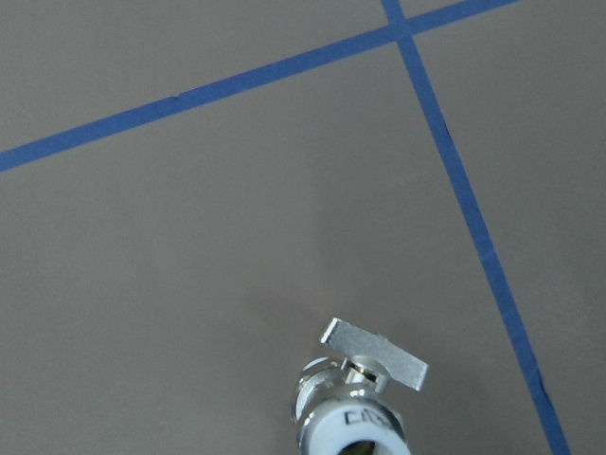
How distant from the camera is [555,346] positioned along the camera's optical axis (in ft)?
0.819

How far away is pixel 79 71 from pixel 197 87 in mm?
65

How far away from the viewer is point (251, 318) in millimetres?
239

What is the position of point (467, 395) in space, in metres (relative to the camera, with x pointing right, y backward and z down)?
(0.092, -0.245, 0.093)

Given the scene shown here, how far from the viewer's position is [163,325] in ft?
0.773

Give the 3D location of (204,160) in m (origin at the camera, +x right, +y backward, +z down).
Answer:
(-0.055, -0.242, -0.038)

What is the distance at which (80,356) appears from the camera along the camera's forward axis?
0.232 m

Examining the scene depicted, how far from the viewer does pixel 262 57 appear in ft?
0.813

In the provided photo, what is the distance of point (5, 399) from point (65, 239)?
89mm

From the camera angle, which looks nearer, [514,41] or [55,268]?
[55,268]

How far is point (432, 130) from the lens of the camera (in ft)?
0.828

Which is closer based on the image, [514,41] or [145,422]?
[145,422]

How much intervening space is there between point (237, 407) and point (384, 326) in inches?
3.59

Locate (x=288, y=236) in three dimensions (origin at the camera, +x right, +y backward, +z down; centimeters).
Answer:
(-0.8, -24.3, 0.4)

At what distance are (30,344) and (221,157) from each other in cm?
14.1

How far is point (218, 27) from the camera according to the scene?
24.7 centimetres

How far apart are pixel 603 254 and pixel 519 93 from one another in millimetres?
106

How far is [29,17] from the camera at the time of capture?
240mm

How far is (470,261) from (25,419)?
0.254 meters

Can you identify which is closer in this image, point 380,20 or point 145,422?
point 145,422

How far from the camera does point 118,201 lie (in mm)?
238
